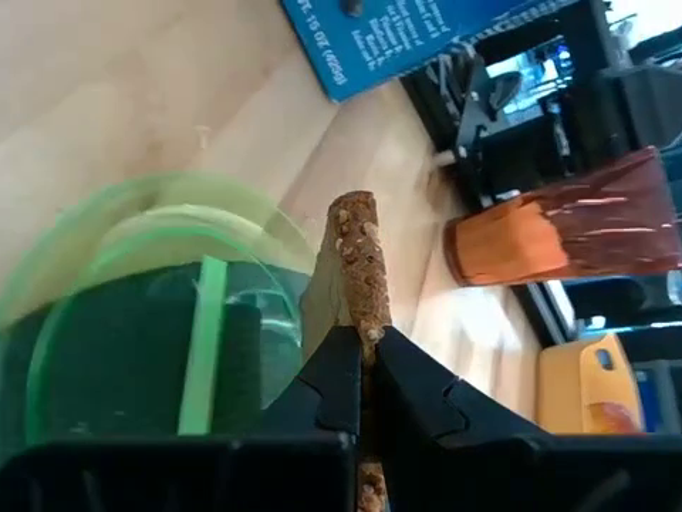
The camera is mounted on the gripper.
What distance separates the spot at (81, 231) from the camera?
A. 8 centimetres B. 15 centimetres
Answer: B.
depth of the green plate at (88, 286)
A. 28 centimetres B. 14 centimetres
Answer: B.
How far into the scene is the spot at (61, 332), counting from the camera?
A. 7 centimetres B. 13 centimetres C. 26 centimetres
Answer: B.
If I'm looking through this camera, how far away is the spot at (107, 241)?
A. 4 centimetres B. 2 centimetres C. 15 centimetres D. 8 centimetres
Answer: C.
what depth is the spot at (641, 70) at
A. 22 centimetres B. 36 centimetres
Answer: B.
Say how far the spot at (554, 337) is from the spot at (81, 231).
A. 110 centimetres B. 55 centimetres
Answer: B.
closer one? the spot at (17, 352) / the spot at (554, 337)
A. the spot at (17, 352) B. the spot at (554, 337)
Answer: A.
